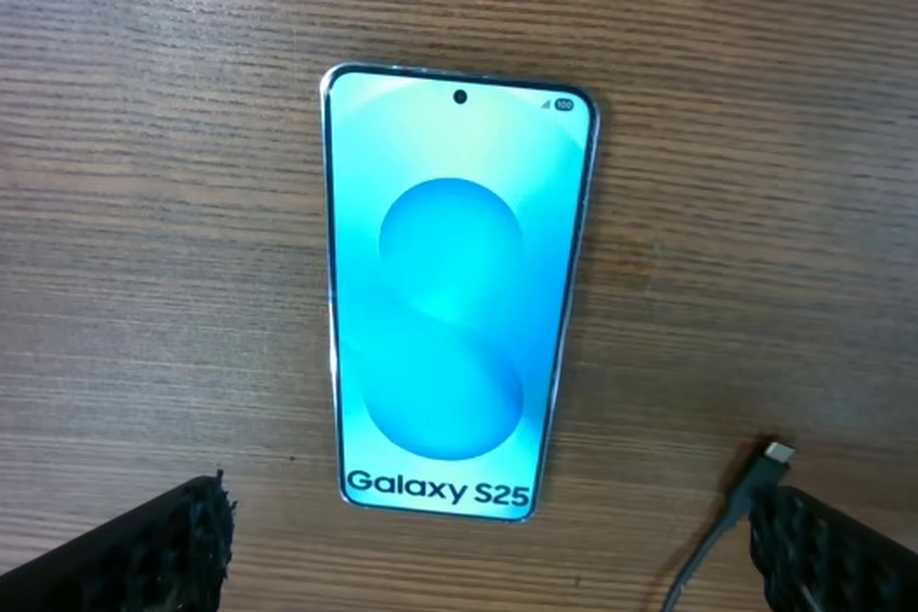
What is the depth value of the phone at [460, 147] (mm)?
145 millimetres
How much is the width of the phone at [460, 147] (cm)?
7.0 centimetres
